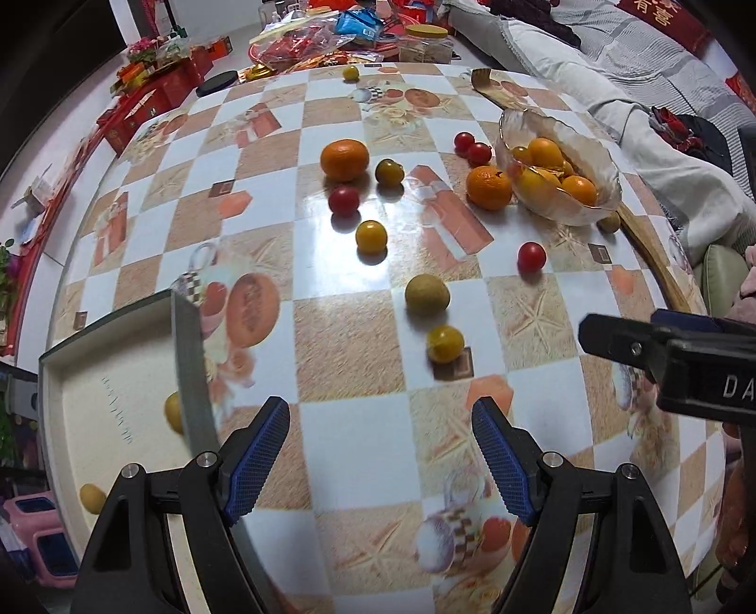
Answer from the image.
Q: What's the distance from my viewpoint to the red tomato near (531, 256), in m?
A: 0.179 m
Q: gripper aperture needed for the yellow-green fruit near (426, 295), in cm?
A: 2.6 cm
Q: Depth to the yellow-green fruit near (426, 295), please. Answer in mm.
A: 162 mm
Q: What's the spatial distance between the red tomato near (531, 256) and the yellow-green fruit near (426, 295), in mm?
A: 86 mm
